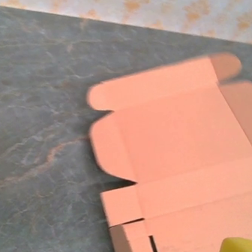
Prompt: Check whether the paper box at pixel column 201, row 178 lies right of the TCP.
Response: yep

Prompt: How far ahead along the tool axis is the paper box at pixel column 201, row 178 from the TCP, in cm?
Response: 21.0

